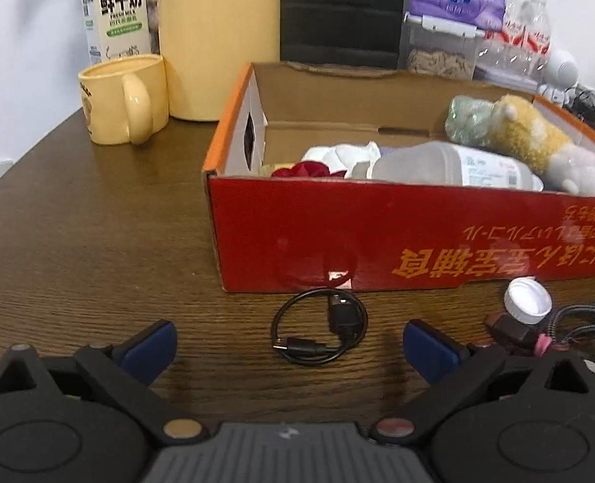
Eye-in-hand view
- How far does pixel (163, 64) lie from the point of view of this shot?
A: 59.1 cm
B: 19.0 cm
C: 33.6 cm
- C
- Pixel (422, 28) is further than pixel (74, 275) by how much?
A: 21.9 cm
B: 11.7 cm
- A
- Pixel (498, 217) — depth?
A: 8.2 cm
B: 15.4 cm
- B
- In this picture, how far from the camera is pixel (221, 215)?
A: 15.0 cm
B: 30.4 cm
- A
